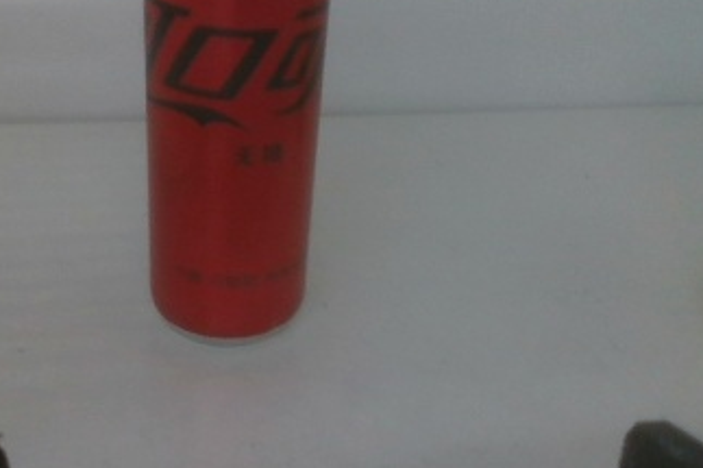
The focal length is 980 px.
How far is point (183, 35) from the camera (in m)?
0.28
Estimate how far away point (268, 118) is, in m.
0.29
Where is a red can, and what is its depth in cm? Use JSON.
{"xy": [238, 105], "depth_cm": 28.7}
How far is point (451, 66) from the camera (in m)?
0.53
